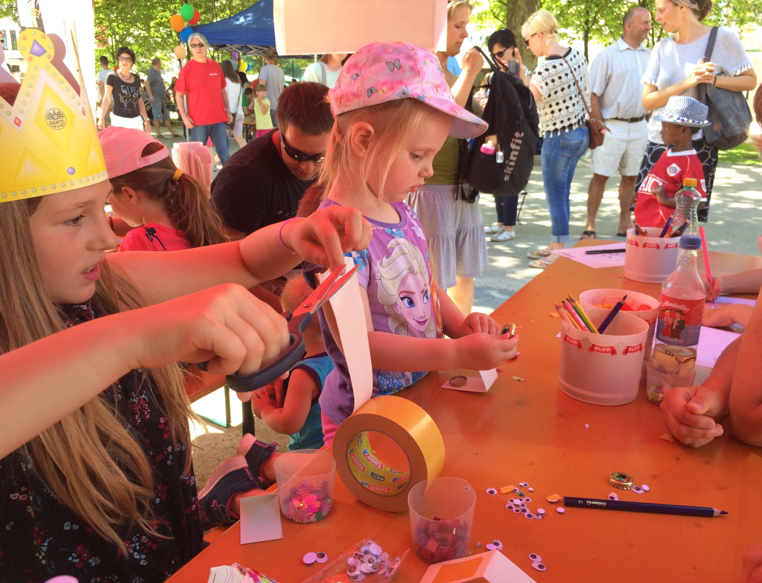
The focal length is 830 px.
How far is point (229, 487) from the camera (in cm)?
115.4
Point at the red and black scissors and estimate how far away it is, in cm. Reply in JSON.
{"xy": [294, 334], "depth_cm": 74.7}
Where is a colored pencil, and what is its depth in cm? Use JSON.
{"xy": [640, 507], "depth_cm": 87.9}
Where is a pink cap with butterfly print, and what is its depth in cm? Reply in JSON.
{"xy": [398, 83], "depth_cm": 119.7}
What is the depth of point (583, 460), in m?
0.961
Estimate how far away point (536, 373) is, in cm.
117.0
